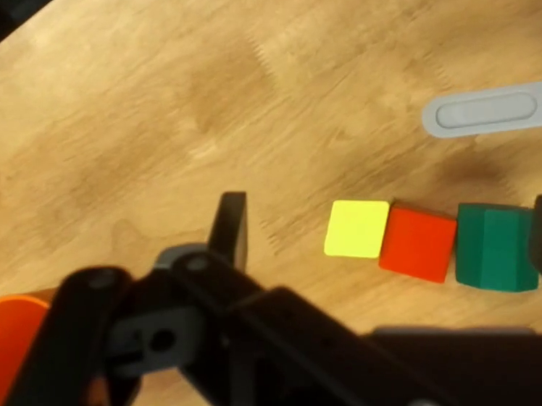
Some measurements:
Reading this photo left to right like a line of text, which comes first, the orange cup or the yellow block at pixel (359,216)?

The orange cup.

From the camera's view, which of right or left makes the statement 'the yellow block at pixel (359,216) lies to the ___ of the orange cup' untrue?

Left.

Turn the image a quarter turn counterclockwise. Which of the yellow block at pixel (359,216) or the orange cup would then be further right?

The orange cup.

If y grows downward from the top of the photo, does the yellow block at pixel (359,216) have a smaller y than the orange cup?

Yes.

